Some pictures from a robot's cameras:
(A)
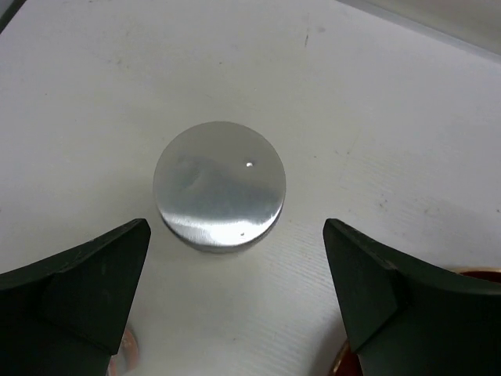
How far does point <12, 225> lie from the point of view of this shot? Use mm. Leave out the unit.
264
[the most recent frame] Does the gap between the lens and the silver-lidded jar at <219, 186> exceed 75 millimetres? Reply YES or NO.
YES
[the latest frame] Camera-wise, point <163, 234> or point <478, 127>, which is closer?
point <163, 234>
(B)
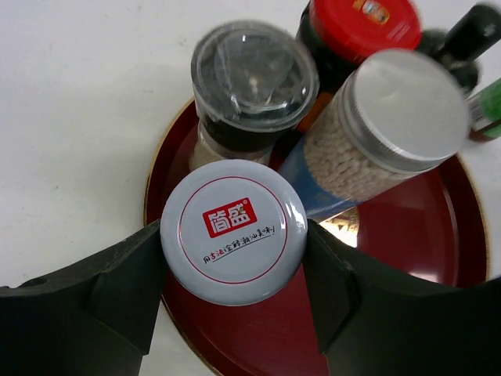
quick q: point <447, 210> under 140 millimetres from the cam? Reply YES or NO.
NO
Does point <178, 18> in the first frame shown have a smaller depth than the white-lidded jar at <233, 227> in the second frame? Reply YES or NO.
NO
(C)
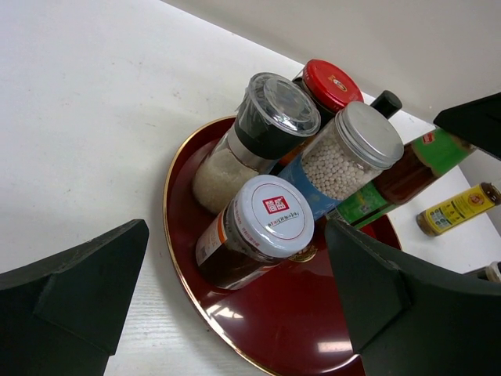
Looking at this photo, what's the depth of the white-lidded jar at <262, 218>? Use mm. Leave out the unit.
204
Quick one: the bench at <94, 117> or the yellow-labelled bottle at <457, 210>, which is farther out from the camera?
yellow-labelled bottle
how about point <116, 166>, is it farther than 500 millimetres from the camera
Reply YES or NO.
NO
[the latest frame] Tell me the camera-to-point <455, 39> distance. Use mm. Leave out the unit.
601
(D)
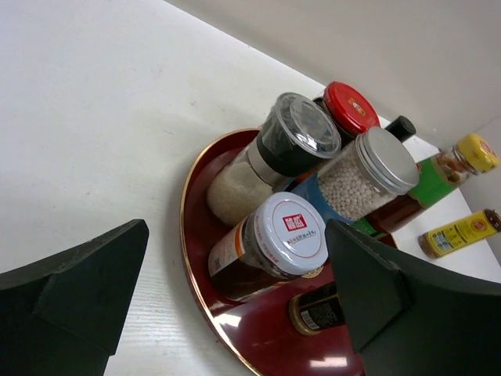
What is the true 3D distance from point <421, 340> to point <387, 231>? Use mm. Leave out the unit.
248
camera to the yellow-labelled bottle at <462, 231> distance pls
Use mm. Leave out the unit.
444
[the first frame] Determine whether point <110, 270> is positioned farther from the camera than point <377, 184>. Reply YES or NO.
NO
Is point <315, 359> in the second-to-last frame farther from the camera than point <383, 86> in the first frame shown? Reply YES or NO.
NO
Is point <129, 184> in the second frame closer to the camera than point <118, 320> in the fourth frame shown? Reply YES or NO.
NO
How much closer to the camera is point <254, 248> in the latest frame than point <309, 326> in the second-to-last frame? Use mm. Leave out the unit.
76
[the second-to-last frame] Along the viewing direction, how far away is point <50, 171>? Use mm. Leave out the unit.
253
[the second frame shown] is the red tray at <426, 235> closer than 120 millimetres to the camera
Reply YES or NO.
NO
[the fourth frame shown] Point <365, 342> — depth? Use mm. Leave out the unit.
100
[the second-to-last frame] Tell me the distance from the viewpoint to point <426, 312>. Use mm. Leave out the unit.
66
